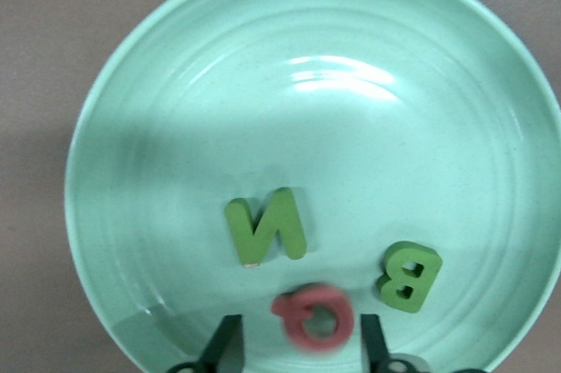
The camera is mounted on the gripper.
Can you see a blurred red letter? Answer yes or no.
yes
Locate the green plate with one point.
(486,99)
